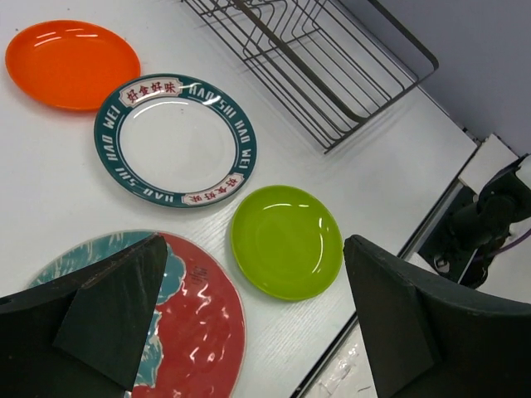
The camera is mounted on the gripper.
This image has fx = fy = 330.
- Which is it in the photo: is the orange plate at (70, 61) to the left or to the right of the green plate at (286, 240)?
- Left.
- Given the orange plate at (70, 61), is the red plate at (191, 322) left or right of it in the image?
- Right.
- Should the gripper move right or left so that it ends up farther from the white plate at (175, 139)?
- Right.
- Picture-wise, is the red plate at (191, 322) up or down from the orange plate at (70, 61)?
- Down.
- The green plate at (286, 240) is the goal: which vertical direction on screen gets the orange plate at (70, 61) there?
- Down.
